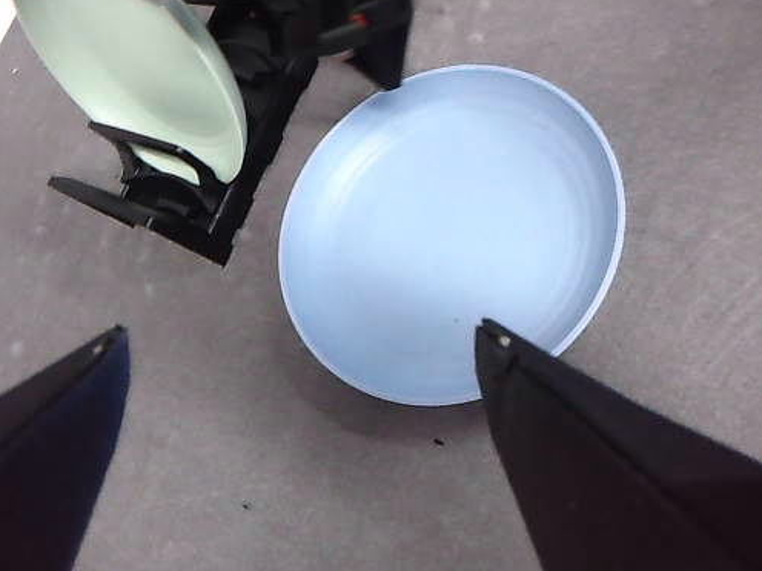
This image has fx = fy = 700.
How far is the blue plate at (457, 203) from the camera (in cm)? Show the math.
True span ~ 19.7 cm
Edges: (293, 320), (609, 145)
Span in pixels = sqrt((609 - 293)**2 + (320 - 145)**2) = 361 px
Depth = focal length * true span / span in pixels = 700 * 19.7 / 361 = 38.2 cm
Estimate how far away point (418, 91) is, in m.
0.43
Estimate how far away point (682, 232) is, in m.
0.34
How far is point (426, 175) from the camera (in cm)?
41.8
